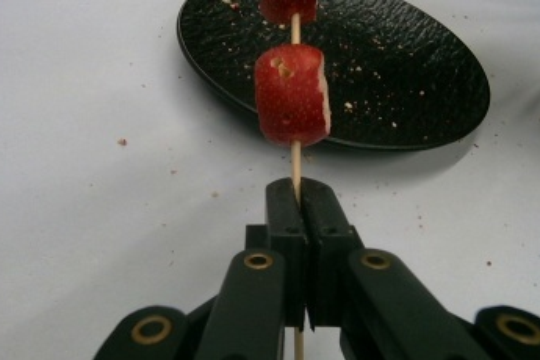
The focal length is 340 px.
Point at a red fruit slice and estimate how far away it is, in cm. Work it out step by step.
Position in the image: (290, 82)
Edges: (286, 46), (296, 139)
Size in pixels = √((296 - 286)² + (139 - 46)²) = 94 px
True size ≈ 2.3 cm
Depth = focal length · true size / size in pixels = 340 · 2.3 / 94 = 8.3 cm
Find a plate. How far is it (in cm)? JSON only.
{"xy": [406, 74], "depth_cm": 23.8}
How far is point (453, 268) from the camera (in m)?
0.157
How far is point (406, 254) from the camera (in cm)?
15.8
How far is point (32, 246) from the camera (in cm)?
13.4
